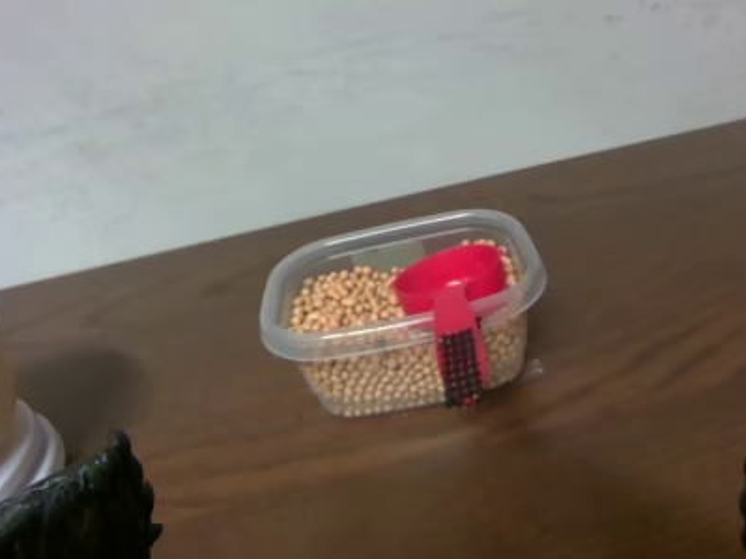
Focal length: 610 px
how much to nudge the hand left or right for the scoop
0.9 centimeters right
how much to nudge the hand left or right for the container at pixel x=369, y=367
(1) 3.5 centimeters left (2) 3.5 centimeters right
(1) 3.5 centimeters left
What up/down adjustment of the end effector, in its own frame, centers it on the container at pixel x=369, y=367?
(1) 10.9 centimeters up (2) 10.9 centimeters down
(2) 10.9 centimeters down
